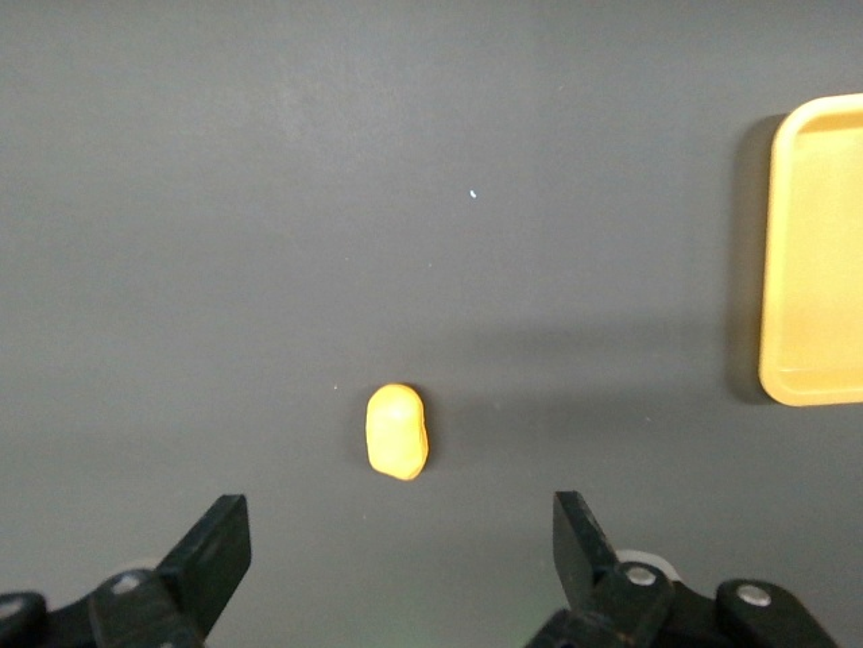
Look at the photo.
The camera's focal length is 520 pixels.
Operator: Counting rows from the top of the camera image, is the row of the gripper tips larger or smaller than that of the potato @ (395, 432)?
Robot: The row number is larger for the gripper tips.
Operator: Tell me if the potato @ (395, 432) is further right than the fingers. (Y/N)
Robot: N
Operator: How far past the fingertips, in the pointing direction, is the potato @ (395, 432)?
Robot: For the fingertips to be even with the potato @ (395, 432), the arm must advance 30.8 centimeters.
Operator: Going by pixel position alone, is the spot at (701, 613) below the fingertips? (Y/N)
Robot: Y.
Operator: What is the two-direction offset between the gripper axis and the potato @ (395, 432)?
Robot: The sideways and vertical offset from the gripper's axis to the potato @ (395, 432) is 2.7 centimeters to the left and 5.8 centimeters down.
